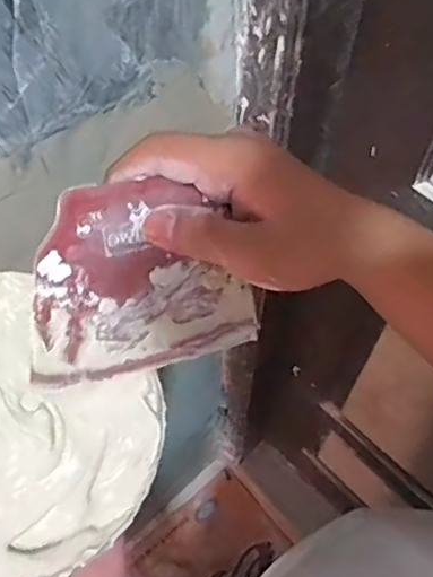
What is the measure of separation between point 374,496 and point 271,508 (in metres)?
0.312

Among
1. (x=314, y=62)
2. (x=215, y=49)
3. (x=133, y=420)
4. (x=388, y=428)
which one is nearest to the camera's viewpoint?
(x=133, y=420)

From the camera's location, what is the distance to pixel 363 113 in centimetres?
55.9

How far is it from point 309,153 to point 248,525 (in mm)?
1024

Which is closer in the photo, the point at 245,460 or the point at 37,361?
the point at 37,361

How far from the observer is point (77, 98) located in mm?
413

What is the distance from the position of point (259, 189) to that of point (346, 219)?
5.4 cm

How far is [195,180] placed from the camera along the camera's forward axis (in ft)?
0.972

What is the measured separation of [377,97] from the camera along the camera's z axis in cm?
54.2

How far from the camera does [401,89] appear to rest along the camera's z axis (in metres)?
0.524

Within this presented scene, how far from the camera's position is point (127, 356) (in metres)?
0.330

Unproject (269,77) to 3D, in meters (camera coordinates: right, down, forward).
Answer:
(0.043, -0.170, 0.500)

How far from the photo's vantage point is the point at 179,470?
143.8 centimetres

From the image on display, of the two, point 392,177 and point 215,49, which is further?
point 392,177

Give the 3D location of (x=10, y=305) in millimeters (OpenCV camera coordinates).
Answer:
(-109, 9, 334)

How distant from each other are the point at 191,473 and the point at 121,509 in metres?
1.152

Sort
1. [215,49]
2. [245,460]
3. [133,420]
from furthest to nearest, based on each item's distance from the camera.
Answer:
1. [245,460]
2. [215,49]
3. [133,420]

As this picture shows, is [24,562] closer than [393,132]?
Yes

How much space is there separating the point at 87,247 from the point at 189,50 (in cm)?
22.6

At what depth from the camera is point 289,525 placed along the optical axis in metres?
1.380

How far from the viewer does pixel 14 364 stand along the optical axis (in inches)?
12.87

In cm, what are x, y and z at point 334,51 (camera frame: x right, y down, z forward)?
(10.0, -20.2, 53.1)

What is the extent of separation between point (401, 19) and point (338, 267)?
0.263 m
